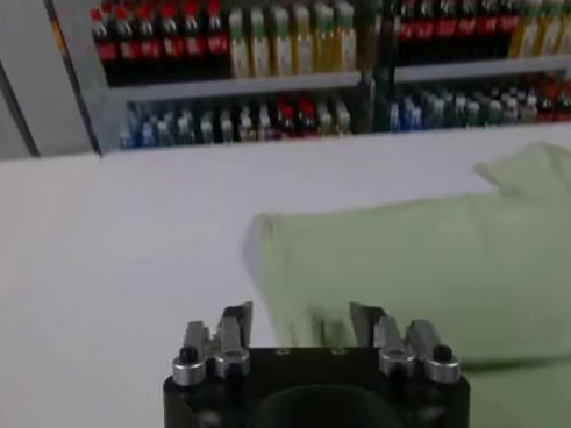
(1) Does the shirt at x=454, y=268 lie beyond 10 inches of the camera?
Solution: yes
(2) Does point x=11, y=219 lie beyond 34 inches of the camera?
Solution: no
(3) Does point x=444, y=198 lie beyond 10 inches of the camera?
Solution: yes
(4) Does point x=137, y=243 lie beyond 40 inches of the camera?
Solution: no
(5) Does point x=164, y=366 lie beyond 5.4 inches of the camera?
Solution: yes
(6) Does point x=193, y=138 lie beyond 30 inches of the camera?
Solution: yes
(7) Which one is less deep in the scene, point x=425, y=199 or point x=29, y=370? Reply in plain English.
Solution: Comparing point x=425, y=199 and point x=29, y=370, the smaller distance from the camera belongs to point x=29, y=370.
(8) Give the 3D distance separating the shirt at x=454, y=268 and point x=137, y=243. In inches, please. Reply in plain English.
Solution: The distance of the shirt at x=454, y=268 from point x=137, y=243 is about 14.4 inches.
